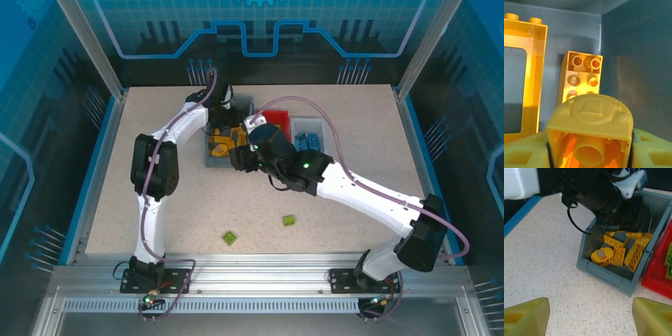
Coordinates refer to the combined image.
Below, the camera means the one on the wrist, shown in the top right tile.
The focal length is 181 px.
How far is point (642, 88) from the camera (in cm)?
11.9
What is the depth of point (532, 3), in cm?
14.3
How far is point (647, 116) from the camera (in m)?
0.12
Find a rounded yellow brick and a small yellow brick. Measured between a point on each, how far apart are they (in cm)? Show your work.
Rounded yellow brick: at (591, 120), depth: about 6.8 cm
Small yellow brick: at (582, 78), depth: about 15.2 cm
Gap in the image plane: about 1.5 cm
Depth gap = 15.2 - 6.8 = 8.4 cm
Distance = sqrt(gap in the image plane^2 + depth gap^2) = sqrt(1.5^2 + 8.4^2) = 8.5 cm
